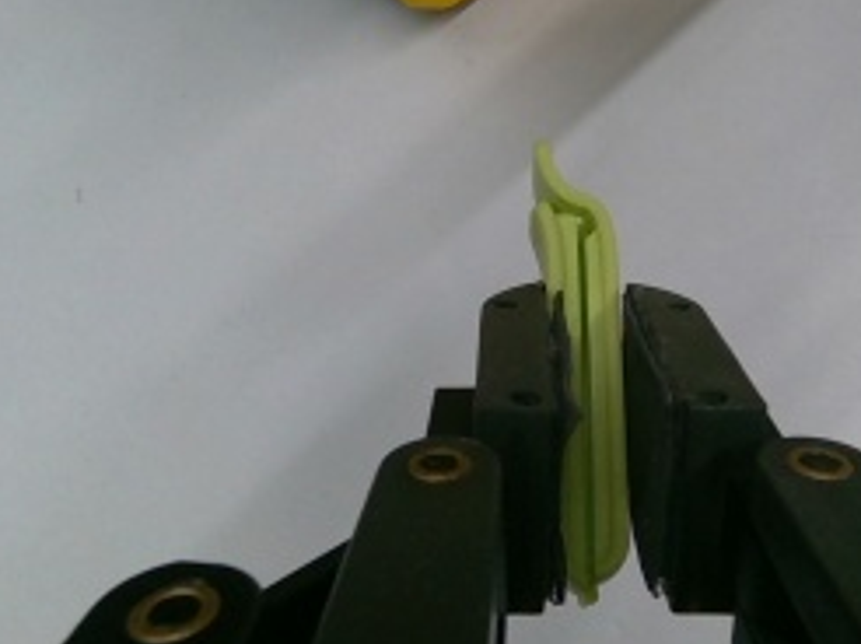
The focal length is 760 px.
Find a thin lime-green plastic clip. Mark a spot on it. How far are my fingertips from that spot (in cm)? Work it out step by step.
Where the fingertips would meet: pixel (603, 363), depth ≈ 11.2 cm
Thin lime-green plastic clip: pixel (575, 236), depth ≈ 9.4 cm
Forward = object depth − fingertip depth = 9.4 − 11.2 = -1.8 cm
Right of the fingertips ≈ -0.5 cm
Down from the fingertips ≈ -1.6 cm
Straight-line distance = √(forward² + right² + down²) = √((-1.8)² + (-0.5)² + (-1.6)²) = 2.5 cm
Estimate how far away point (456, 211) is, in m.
0.202
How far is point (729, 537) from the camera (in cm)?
8.0
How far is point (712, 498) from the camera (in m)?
0.079
